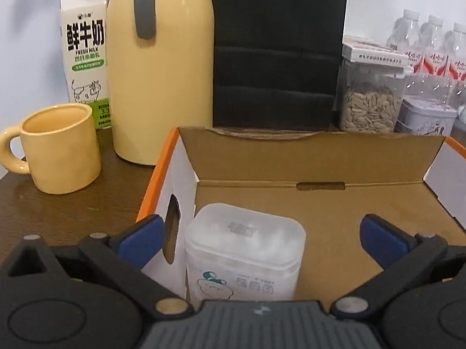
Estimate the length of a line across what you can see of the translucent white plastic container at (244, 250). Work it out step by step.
Physical size ≈ 6.3 cm
Edges: (185, 252), (304, 251)
Size in the image = √((304 − 185)² + (252 − 251)²) = 119 px
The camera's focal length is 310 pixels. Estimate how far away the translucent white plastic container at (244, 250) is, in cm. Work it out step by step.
Distance = focal length × physical size / size in the image = 310 × 6.3 / 119 = 16.4 cm
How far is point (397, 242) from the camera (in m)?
0.103
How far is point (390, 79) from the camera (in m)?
0.451
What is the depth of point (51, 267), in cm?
6.6
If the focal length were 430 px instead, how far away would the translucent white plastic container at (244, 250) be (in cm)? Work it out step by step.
Distance = focal length × physical size / size in the image = 430 × 6.3 / 119 = 22.8 cm
